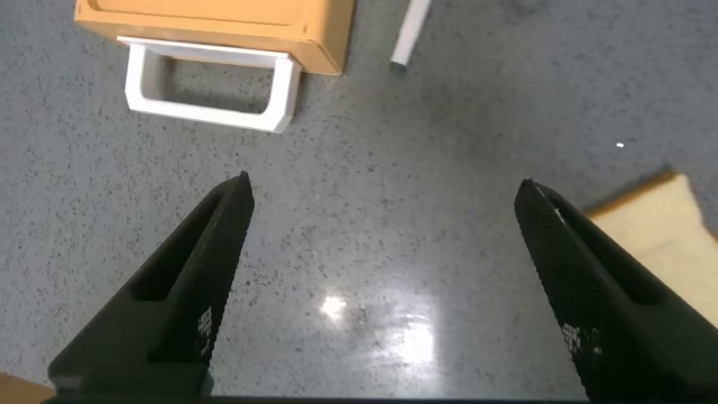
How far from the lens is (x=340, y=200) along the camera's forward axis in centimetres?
31.6

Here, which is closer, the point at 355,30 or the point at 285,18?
the point at 285,18

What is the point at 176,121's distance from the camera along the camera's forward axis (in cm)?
34.4

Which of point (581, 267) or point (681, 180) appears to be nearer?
point (581, 267)

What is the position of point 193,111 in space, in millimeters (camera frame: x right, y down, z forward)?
(-132, -77, 295)

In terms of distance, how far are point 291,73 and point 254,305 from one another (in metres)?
0.205

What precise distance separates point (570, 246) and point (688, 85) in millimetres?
272

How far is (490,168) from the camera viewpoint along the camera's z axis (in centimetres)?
29.1

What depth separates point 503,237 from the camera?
11.44 inches

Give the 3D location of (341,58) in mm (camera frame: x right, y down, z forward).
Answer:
(-12, -118, 292)

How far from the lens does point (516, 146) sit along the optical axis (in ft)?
0.942

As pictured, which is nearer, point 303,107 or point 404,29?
point 404,29

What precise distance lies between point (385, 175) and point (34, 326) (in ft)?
1.326

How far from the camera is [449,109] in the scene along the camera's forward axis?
296 millimetres

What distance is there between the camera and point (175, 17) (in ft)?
0.841

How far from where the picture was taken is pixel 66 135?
0.369m

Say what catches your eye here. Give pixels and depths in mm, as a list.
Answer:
- drawer (213,17): 252 mm

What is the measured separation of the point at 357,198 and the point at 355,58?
0.390 feet
